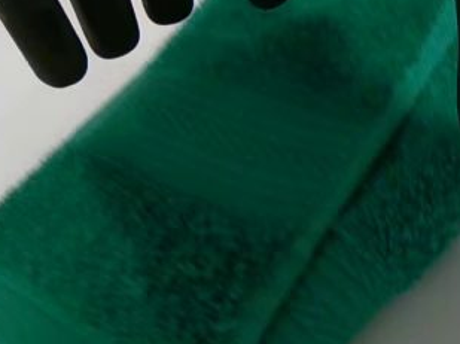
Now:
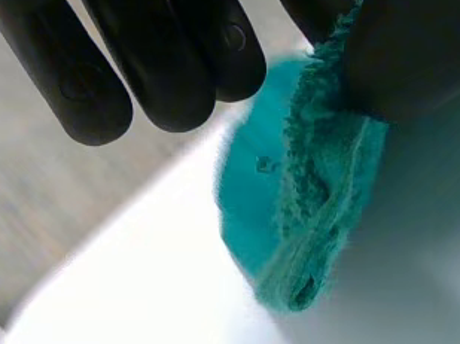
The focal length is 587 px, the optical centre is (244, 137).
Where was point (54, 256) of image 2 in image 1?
out of view
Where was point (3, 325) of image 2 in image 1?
out of view
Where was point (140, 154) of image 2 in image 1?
out of view
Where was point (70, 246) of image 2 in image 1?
out of view
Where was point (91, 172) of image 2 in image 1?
out of view
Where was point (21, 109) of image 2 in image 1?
out of view
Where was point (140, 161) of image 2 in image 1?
out of view
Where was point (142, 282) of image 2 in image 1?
out of view
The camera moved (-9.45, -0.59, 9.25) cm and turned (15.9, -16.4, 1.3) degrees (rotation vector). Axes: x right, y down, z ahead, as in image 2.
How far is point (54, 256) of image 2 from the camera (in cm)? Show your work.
Same point in image 1: out of view, so can't triangulate
Depth by eye: about 57.3 cm
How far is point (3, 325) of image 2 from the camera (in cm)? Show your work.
Same point in image 1: out of view, so can't triangulate
Depth by eye: about 55.9 cm
